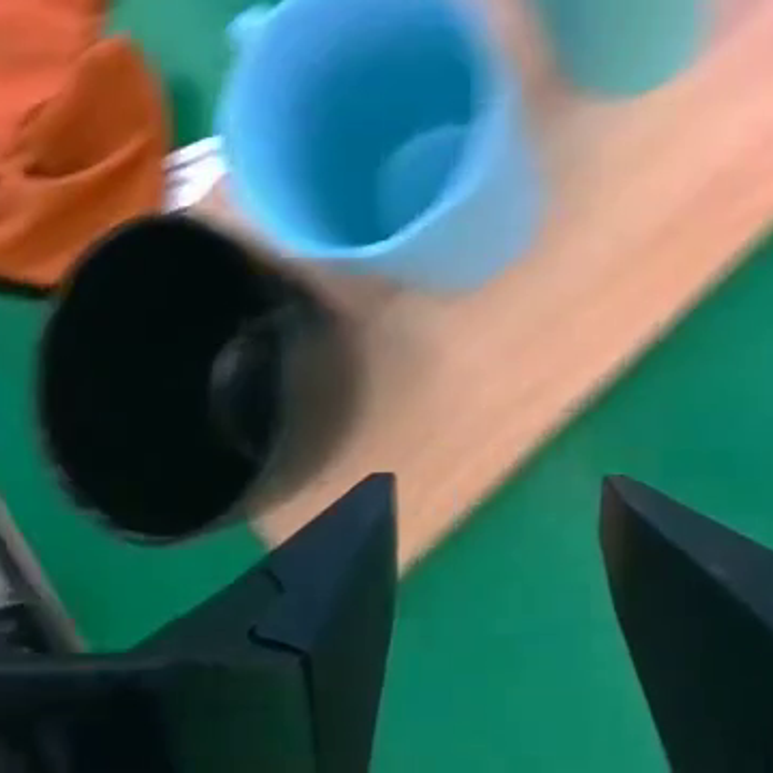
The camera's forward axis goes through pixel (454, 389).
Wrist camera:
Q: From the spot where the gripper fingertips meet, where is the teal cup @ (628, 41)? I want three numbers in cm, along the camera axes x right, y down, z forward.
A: (4.8, -13.3, 12.0)
